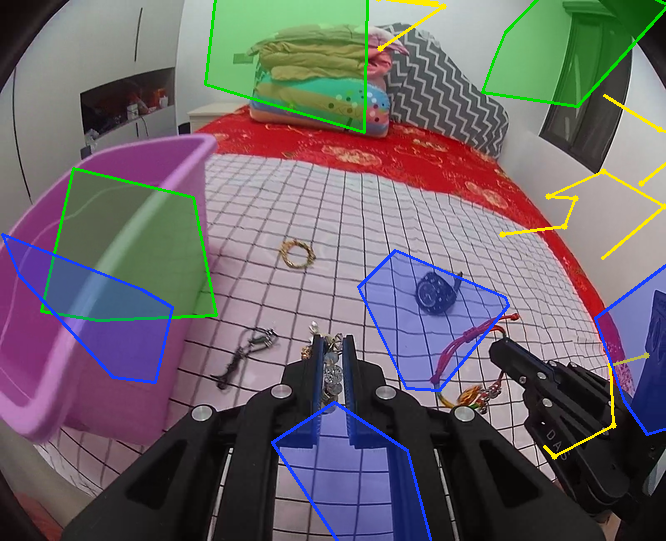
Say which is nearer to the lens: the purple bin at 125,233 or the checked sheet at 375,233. the purple bin
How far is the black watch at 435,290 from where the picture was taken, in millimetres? about 361 millimetres
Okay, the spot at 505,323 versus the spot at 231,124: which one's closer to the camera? the spot at 505,323
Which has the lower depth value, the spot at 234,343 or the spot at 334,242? the spot at 234,343
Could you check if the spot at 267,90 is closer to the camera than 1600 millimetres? yep
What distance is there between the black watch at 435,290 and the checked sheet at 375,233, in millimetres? about 186 millimetres
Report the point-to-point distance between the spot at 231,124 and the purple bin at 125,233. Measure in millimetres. about 1115 millimetres
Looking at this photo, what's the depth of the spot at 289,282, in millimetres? about 368 millimetres
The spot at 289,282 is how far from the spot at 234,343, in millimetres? about 123 millimetres
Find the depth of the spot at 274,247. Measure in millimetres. about 411 millimetres
